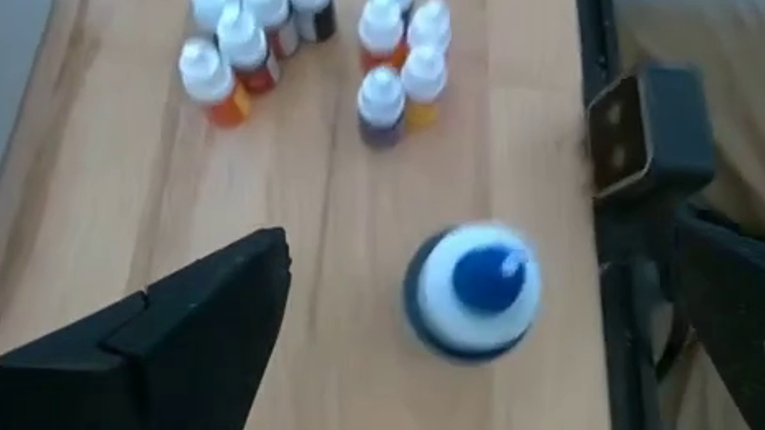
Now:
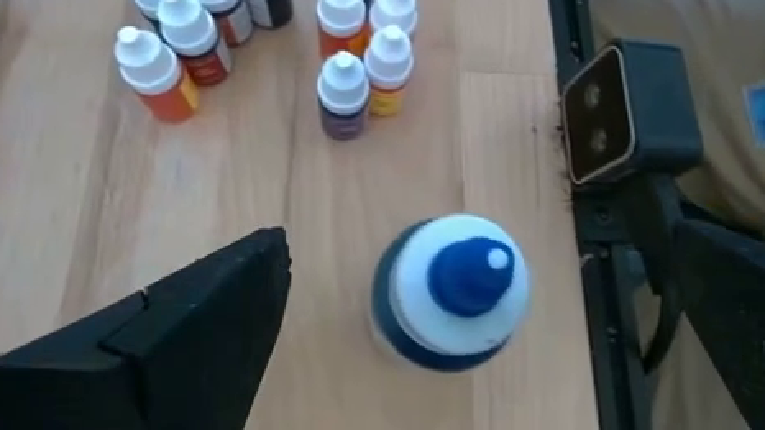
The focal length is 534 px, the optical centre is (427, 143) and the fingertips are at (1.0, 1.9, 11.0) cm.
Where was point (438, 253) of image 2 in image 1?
[460, 258]
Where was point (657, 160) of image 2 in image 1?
[671, 178]
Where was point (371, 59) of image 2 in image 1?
[407, 76]
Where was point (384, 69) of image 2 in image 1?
[419, 86]
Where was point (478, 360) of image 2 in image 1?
[493, 355]
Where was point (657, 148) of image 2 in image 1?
[671, 167]
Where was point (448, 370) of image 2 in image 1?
[468, 363]
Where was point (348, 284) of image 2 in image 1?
[381, 282]
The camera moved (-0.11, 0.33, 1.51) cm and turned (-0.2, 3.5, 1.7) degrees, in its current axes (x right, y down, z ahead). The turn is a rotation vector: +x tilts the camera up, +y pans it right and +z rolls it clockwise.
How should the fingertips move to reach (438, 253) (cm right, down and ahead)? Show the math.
In image 1: (460, 258)
Lens distortion: small
With the camera's turn undone = (460, 258) rotated by (0.2, -3.5, -1.7) degrees = (431, 255)
Shift in x = 431 - 438 = -7 px, too small to triangulate
Depth by eye ≈ 10.2 cm
Right of the camera = (x - centre x) · depth / focal length = (438 - 427) · 10.2 / 534 = 0.2 cm
Down from the camera = (y - centre y) · depth / focal length = (253 - 143) · 10.2 / 534 = 2.1 cm
From the fingertips = (right, down, depth) - fingertips = (0.2, 2.1, 10.2) - (1.0, 1.9, 11.0) = (-0.8, 0.2, -0.8) cm
Between the fingers? yes
